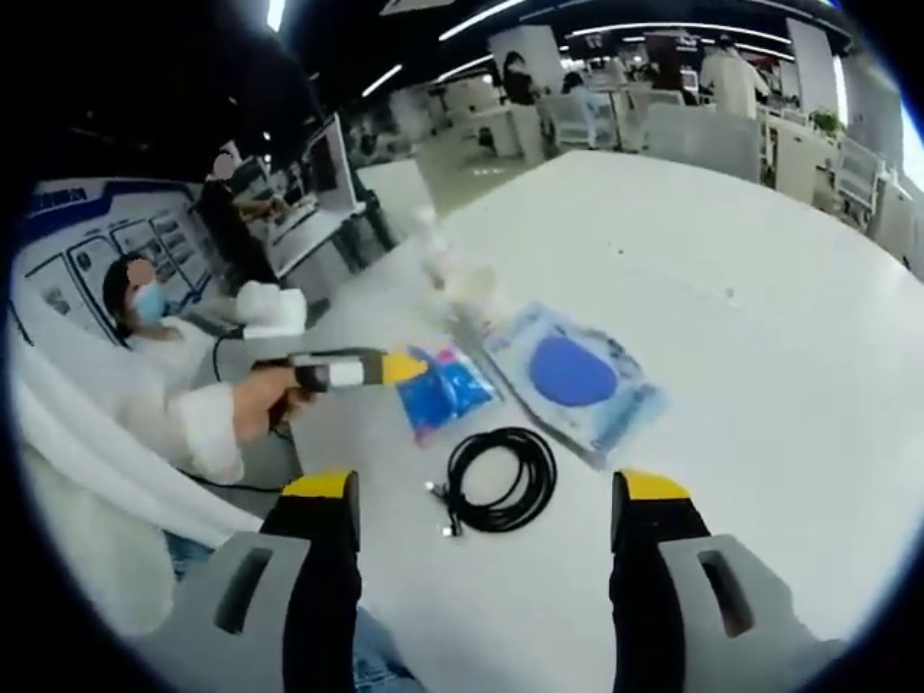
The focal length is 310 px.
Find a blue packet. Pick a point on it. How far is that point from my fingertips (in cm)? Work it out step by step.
Where the fingertips would meet: at (503, 462), depth ≈ 12.8 cm
Blue packet: at (454, 389), depth ≈ 34.4 cm
Forward = object depth - fingertip depth = 34.4 - 12.8 = 21.6 cm
Right of the fingertips ≈ -3.9 cm
Down from the fingertips ≈ 0.3 cm
Straight-line distance = √(forward² + right² + down²) = √(21.6² + (-3.9)² + 0.3²) = 22.0 cm
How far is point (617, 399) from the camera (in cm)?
28.6
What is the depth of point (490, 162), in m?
3.989
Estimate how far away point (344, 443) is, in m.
0.367
